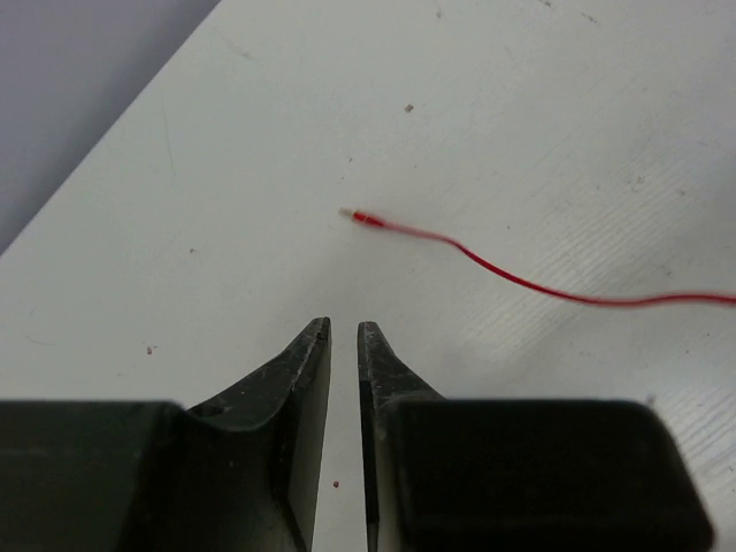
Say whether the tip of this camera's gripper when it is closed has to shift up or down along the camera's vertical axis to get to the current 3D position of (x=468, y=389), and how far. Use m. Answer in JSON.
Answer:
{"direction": "down", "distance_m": 0.051}

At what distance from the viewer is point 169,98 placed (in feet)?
1.31

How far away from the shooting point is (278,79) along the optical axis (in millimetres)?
362

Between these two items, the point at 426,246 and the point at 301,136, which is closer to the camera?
the point at 426,246

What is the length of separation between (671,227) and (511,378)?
4.95 inches

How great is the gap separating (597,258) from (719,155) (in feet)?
0.28

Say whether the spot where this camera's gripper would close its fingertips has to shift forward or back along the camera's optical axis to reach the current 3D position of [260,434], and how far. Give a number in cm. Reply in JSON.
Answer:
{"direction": "back", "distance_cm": 9.3}

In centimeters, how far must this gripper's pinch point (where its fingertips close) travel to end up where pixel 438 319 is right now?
15.5

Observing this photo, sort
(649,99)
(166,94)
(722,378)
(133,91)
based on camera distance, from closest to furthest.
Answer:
1. (722,378)
2. (649,99)
3. (166,94)
4. (133,91)

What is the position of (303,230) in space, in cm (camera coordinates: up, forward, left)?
(3.7, 33.7, 4.2)

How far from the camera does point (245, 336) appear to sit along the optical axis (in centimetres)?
34.1

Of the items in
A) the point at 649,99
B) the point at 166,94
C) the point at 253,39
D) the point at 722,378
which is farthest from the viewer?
the point at 166,94

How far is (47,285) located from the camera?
0.42 metres

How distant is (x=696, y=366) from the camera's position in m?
0.24

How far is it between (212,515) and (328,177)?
30.4cm

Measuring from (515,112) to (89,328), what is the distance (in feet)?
1.27

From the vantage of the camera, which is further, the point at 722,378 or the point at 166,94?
the point at 166,94

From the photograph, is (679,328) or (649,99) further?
(649,99)

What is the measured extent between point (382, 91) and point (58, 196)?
1.085 ft

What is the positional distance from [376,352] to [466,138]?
23.3 cm

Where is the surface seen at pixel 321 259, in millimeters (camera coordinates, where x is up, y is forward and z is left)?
(15, 328, 27)

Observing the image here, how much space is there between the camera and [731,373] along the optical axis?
9.30 inches

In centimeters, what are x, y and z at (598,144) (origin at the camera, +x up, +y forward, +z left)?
(8.3, 27.4, -14.6)

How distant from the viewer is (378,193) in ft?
1.05

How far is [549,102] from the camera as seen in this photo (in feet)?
0.94

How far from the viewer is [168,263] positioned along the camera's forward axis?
376 millimetres

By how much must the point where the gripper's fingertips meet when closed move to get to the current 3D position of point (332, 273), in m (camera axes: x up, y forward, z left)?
(0.022, 0.174, 0.014)
